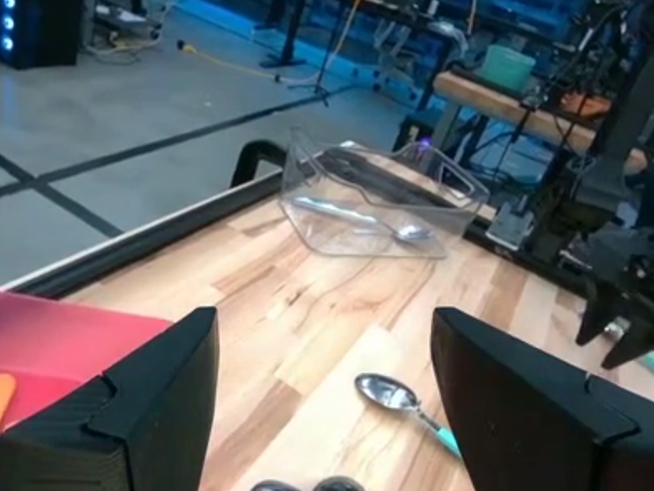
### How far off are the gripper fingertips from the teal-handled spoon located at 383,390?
414 mm

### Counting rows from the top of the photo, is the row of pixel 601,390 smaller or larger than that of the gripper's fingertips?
larger

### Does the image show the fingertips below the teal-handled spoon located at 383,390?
no

